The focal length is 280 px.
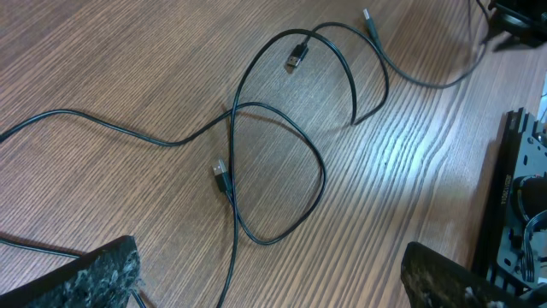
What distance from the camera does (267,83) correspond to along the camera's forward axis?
296mm

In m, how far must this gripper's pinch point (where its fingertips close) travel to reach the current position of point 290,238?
0.18

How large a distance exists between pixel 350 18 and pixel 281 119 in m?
0.18

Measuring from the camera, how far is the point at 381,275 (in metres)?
0.29

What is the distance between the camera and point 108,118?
0.24 m

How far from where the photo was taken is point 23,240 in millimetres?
201

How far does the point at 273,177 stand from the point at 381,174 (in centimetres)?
13.1

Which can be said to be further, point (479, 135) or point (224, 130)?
point (479, 135)

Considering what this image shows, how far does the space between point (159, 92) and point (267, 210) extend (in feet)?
0.49

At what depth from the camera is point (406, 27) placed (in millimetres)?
388

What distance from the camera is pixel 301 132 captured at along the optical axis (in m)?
0.29

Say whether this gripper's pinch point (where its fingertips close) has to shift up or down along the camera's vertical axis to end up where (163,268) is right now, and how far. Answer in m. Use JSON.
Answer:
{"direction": "down", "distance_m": 0.059}

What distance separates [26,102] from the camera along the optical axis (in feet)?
0.72

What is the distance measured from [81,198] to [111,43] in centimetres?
14.1

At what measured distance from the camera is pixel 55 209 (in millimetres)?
212

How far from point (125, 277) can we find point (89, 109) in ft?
0.65

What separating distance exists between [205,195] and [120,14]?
0.19 meters

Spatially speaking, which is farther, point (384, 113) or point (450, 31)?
point (450, 31)

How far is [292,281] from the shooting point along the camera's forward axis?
0.850 ft

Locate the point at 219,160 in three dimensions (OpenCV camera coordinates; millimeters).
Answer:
(-49, 5, 250)

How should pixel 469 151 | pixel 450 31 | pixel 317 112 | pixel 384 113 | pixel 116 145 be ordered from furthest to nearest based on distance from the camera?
pixel 450 31 > pixel 469 151 > pixel 384 113 > pixel 317 112 > pixel 116 145

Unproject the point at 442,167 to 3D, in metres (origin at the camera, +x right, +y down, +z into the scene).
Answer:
(0.216, 0.016, 0.353)

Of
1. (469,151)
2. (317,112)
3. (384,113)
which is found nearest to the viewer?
(317,112)

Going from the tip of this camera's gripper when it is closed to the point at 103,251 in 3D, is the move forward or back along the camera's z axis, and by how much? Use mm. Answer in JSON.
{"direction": "back", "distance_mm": 18}

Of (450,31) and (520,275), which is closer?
(520,275)

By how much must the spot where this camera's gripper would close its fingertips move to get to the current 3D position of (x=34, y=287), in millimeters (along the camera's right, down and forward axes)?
(-51, -5, -36)

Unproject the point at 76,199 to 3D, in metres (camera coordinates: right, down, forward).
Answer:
(-0.156, 0.036, 0.217)
